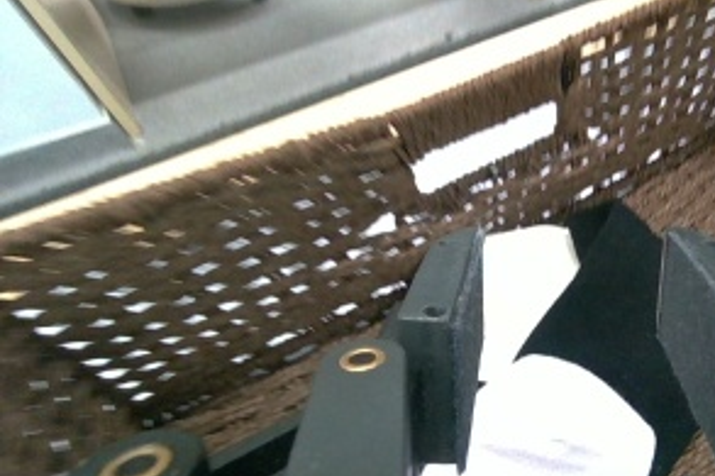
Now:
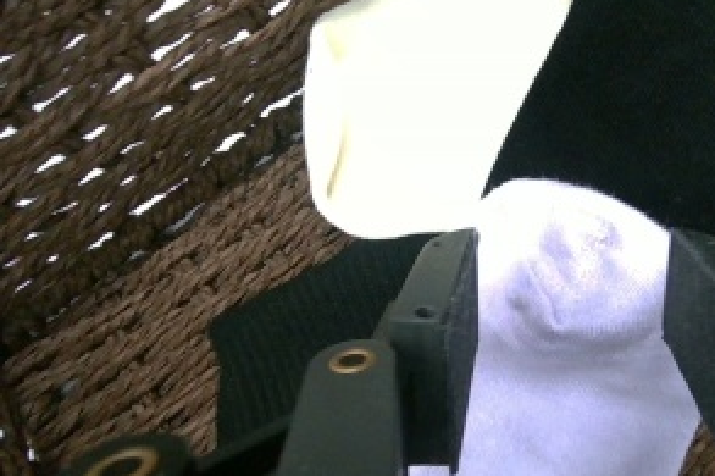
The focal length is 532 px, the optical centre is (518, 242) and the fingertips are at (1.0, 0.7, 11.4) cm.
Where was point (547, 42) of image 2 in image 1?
[563, 284]
